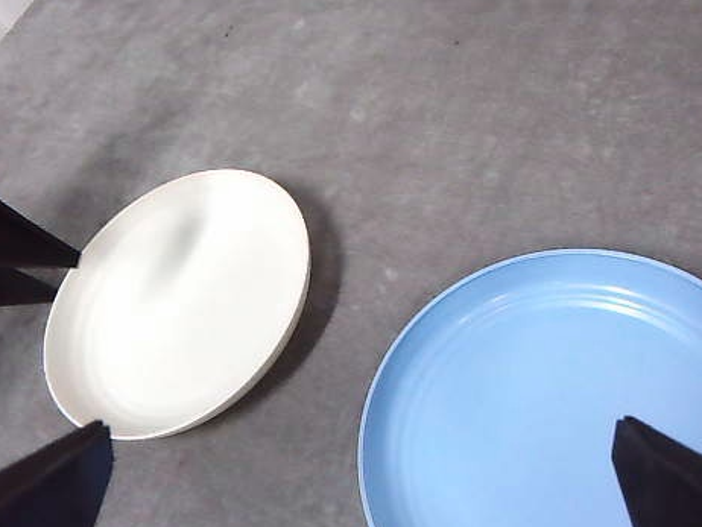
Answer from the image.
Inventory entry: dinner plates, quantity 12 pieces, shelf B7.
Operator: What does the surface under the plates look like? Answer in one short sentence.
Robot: It is grey with a mottled, uneven look.
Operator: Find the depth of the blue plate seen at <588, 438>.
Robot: ~326 millimetres
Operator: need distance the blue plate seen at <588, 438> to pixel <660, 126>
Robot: ~195 millimetres
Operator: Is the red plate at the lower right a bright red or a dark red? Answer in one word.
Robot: Blue
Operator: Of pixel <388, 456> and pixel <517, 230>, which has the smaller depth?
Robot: pixel <388, 456>
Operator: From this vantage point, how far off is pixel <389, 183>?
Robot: ~462 millimetres
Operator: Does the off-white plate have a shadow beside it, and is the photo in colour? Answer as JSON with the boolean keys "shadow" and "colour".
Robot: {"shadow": true, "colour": true}
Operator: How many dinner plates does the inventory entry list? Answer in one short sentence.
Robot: The entry lists 12 pieces.
